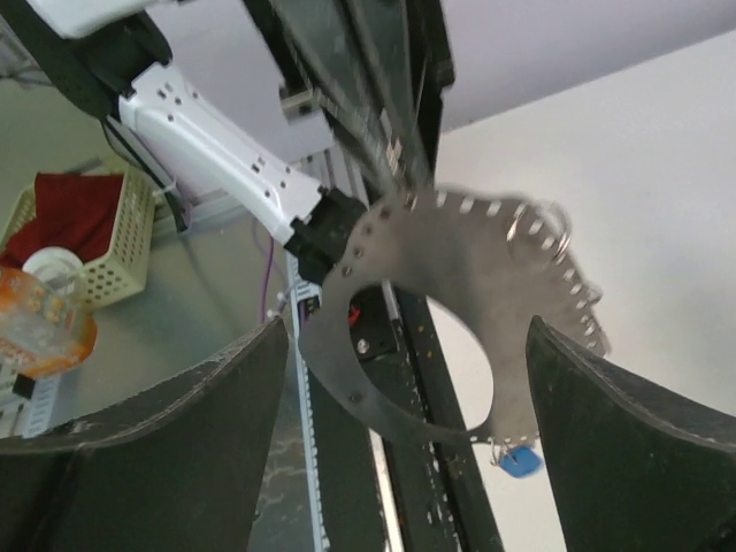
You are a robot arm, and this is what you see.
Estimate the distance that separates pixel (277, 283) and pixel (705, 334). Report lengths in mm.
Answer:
500 mm
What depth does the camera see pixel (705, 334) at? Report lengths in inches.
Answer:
17.8 in
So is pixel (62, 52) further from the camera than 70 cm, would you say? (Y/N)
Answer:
N
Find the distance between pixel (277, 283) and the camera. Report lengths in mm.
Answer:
673 mm
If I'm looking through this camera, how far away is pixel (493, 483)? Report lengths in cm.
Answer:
43.8 cm
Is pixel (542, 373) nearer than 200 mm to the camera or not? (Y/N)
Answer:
Y
